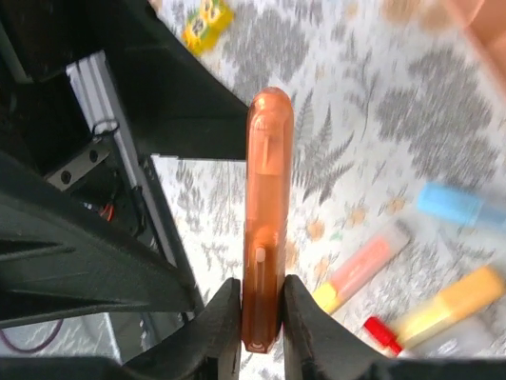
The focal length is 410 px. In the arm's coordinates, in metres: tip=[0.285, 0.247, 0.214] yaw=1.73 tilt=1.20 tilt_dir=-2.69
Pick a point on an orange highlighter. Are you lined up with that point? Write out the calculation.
Orange highlighter: at (267, 190)
Going straight down, the gripper lands at: (262, 283)
Offset right in the picture ≈ 0.027 m
Offset up in the picture ≈ 0.021 m
Picture right, in the arm's axes = (cos(yaw), sin(yaw)) = (cos(1.73), sin(1.73)) = (-0.159, 0.987)
Picture up, in the arm's axes = (-sin(yaw), cos(yaw)) = (-0.987, -0.159)
Move = offset right × picture right + offset up × picture up = 0.027 × (-0.159, 0.987) + 0.021 × (-0.987, -0.159) = (-0.025, 0.023) m
New position = tip + move = (0.285, 0.247) + (-0.025, 0.023) = (0.260, 0.270) m
Distance to move = √((-0.025)² + 0.023²) = 0.034 m
Lined up (within 0.02 m)? 0.034 ≥ 0.02, so no
